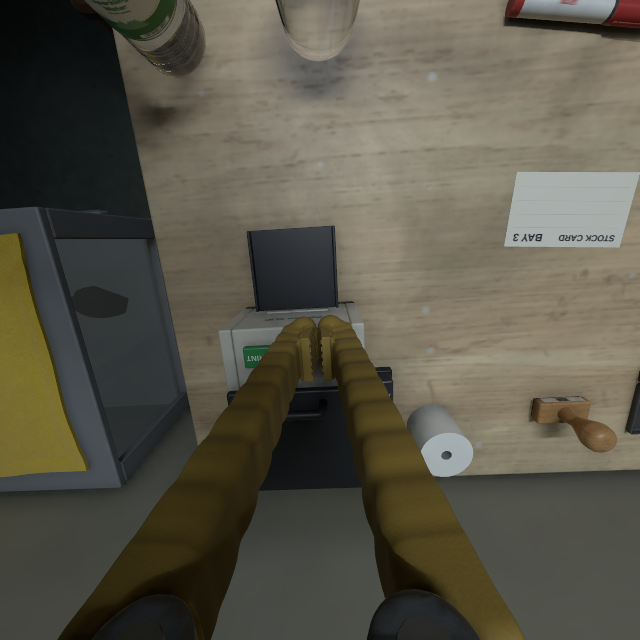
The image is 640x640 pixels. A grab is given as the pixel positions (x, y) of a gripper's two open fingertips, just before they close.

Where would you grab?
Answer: [[552, 426], [612, 427]]

